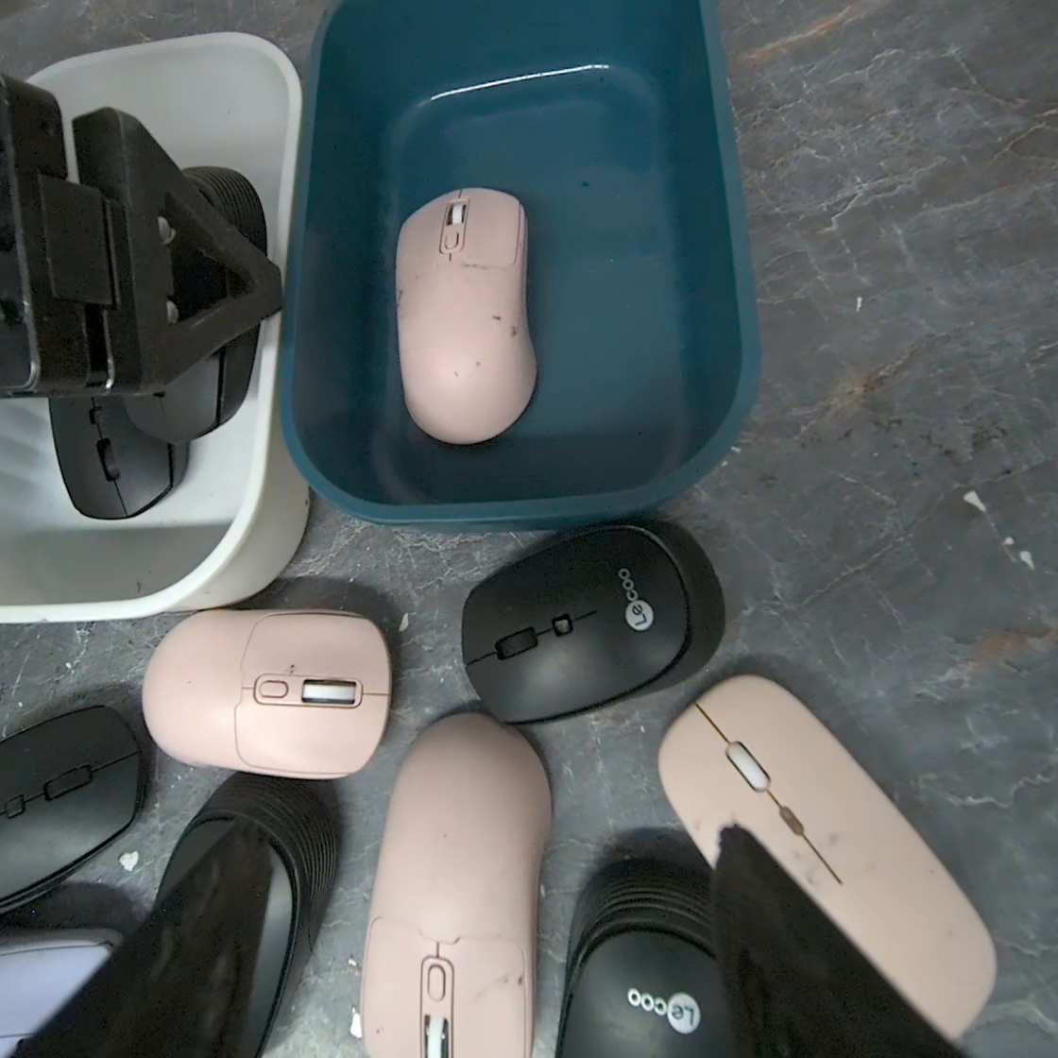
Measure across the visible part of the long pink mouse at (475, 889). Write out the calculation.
True size ~ 5.5 cm
Edges: (375, 880), (537, 895)
Size in the image = sqrt((537 - 375)**2 + (895 - 880)**2) = 163 px
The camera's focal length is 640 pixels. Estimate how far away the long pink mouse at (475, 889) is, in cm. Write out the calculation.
Depth = focal length * true size / size in the image = 640 * 5.5 / 163 = 21.6 cm
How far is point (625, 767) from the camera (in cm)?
23.7
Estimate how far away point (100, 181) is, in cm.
17.0
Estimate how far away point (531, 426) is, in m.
0.277
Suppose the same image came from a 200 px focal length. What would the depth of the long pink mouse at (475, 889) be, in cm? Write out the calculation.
Depth = focal length * true size / size in the image = 200 * 5.5 / 163 = 6.7 cm
